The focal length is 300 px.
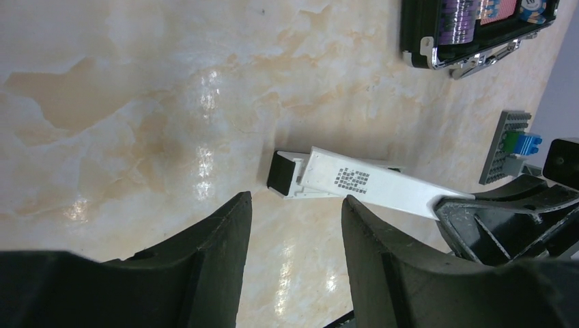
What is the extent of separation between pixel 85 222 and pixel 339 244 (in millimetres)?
220

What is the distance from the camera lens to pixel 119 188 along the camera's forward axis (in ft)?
0.501

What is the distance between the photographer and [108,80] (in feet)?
0.443

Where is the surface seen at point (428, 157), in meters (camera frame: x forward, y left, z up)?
(0.362, -0.165, 0.008)

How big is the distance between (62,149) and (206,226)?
87 millimetres

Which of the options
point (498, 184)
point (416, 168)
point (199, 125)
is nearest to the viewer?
point (199, 125)

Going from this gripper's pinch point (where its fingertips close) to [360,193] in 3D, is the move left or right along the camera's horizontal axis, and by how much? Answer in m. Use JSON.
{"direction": "right", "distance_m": 0.047}

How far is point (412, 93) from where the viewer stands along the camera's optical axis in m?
0.296

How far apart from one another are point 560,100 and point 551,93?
24mm

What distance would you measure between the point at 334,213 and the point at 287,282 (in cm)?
7.5

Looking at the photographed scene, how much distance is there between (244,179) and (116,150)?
0.259ft

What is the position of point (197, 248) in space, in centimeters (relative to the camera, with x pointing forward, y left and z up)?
(8.0, 2.6, -2.3)

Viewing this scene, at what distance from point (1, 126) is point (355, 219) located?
146mm

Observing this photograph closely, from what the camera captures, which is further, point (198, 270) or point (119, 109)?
point (119, 109)

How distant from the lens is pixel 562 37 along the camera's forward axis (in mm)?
561

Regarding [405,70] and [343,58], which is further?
[405,70]

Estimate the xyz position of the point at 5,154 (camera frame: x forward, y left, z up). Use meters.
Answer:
(0.121, 0.120, 0.004)

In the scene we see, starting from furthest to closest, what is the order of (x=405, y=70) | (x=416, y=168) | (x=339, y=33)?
1. (x=416, y=168)
2. (x=405, y=70)
3. (x=339, y=33)

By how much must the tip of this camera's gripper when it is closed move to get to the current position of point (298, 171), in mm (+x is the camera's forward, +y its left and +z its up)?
(47, -2, 15)

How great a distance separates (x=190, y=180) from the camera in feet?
0.579

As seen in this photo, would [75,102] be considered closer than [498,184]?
Yes

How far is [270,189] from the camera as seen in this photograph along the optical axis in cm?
21.8

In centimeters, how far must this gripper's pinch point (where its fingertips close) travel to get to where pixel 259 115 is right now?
7.0

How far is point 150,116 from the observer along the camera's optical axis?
0.496ft

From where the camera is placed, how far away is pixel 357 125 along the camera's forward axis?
10.15 inches

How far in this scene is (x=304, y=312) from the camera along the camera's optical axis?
0.978ft

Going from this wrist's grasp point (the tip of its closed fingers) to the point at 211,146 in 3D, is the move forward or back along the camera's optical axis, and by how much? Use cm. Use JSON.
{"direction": "forward", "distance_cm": 2.9}
